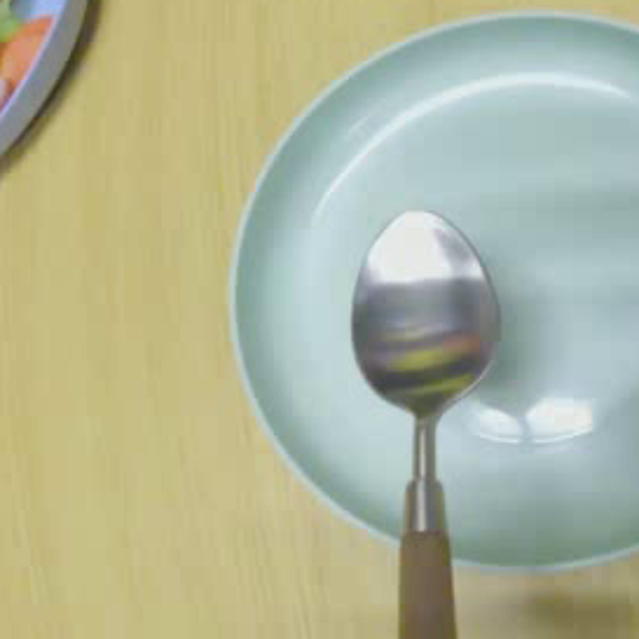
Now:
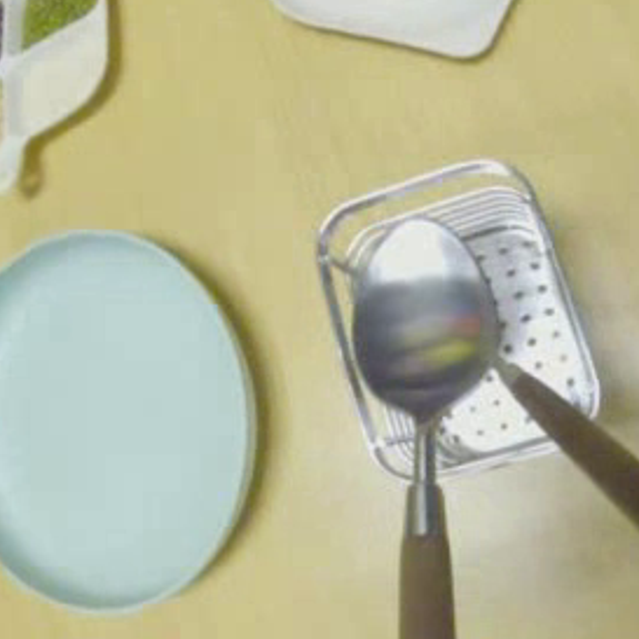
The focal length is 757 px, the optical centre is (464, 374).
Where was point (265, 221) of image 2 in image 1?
out of view
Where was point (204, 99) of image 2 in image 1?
out of view
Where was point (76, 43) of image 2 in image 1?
out of view
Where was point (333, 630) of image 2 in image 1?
out of view
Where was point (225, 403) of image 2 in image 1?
out of view
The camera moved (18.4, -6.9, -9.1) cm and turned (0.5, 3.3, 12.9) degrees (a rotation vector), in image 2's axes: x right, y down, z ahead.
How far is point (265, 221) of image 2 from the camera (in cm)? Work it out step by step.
Same point in image 1: out of view, so can't triangulate
Depth ≈ 34.9 cm
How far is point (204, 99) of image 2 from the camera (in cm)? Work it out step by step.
Same point in image 1: out of view, so can't triangulate
Depth ≈ 36.4 cm
